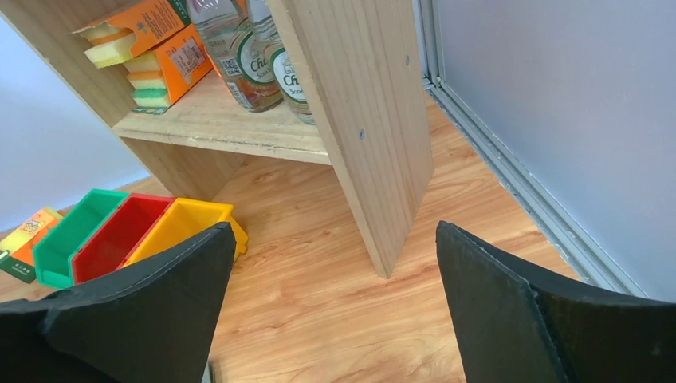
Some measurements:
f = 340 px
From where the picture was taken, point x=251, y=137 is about 351 mm away.
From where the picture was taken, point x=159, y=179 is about 558 mm away.
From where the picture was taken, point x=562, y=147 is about 385 mm away.
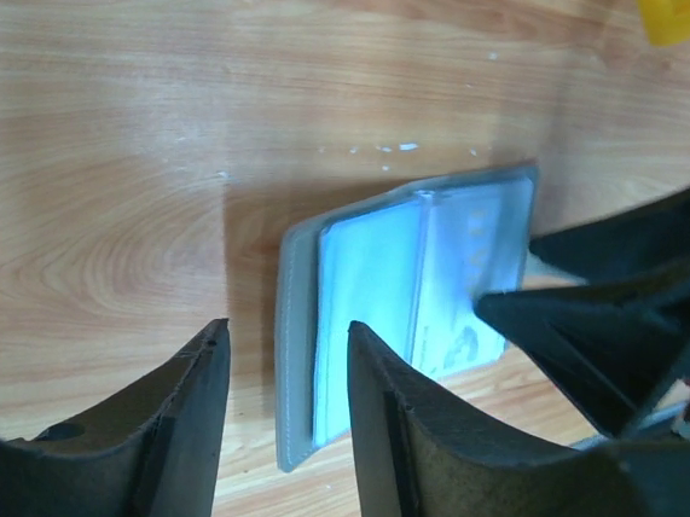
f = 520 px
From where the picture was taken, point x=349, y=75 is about 192 mm away.
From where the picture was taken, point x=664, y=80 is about 302 mm away.
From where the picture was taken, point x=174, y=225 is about 173 mm away.
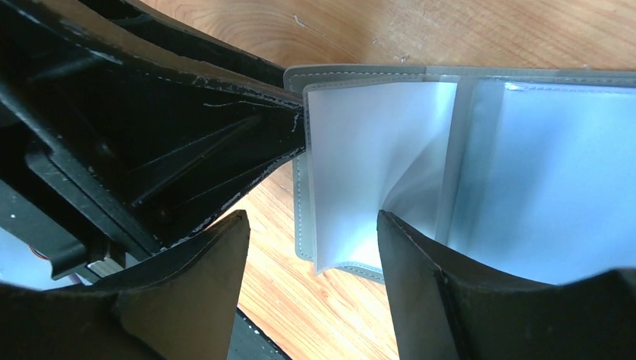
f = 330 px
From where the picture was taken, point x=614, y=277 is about 35 mm away.
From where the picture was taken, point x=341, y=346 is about 207 mm away.
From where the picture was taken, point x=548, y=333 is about 45 mm away.
